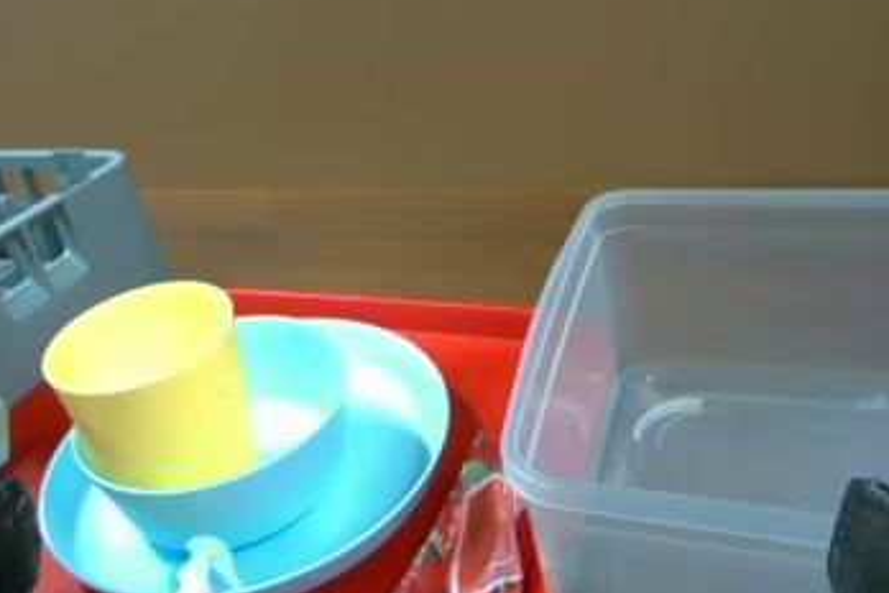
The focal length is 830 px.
(1) Width across the yellow cup, please. A rough figure will do. Tell me briefly.
Solution: Looks like 65 millimeters.
(2) what's the real distance the light blue plate at (x=98, y=545) to the light blue bowl at (x=246, y=507)
A rough figure will do. Tell me briefly.
Solution: ~75 millimeters
(3) depth of the light blue plate at (x=98, y=545)
A rough figure will do. Tell me briefly.
Solution: 337 millimeters, roughly.
(4) please estimate depth for the light blue bowl at (x=246, y=507)
A rough figure will do. Tell me briefly.
Solution: About 312 millimeters from the camera.
